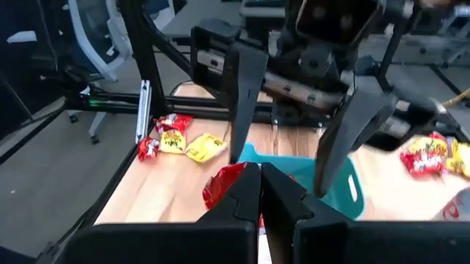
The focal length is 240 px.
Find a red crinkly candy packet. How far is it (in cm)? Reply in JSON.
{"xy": [175, 121], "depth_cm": 58.4}
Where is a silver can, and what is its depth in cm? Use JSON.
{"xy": [454, 213], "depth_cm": 32.3}
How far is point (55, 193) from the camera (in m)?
1.465
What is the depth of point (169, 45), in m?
0.522
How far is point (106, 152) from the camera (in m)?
1.727
